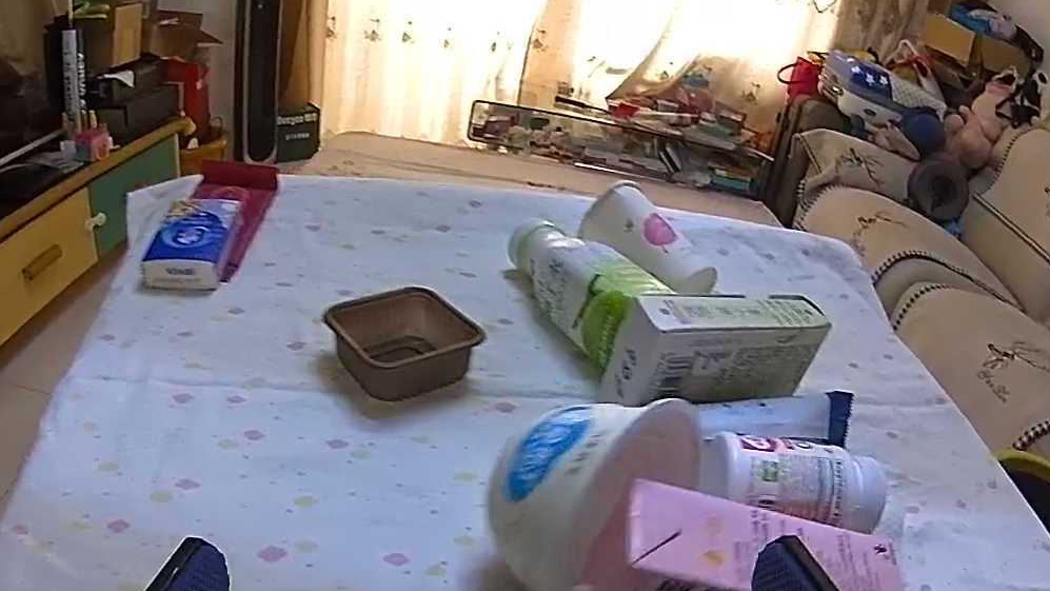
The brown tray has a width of 2.8 in.
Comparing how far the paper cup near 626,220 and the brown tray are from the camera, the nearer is the brown tray.
